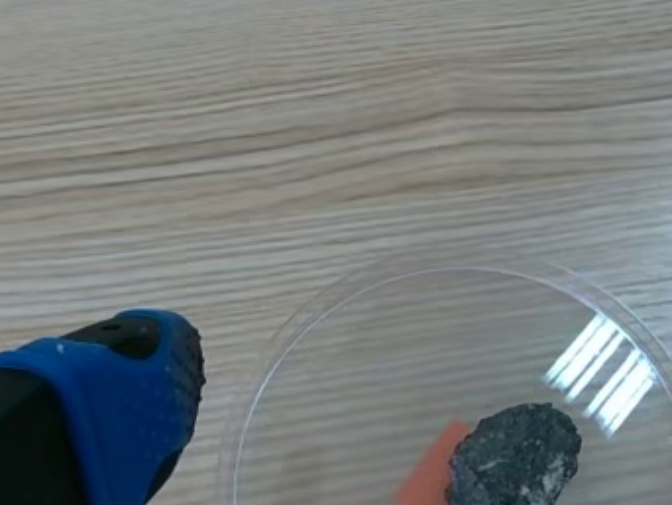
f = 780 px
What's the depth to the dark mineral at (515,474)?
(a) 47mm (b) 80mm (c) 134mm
(c) 134mm
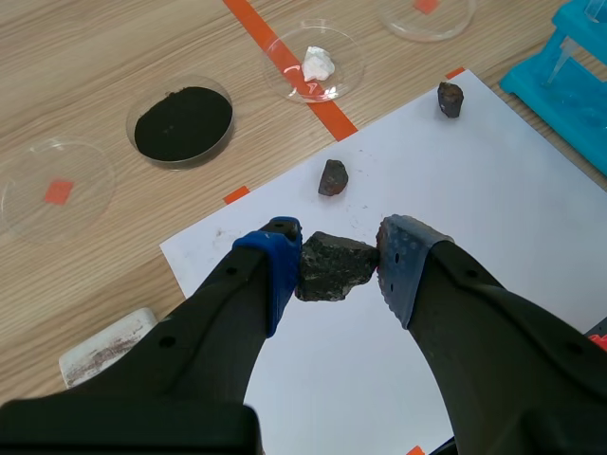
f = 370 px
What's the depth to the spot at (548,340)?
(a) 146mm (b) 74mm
(b) 74mm
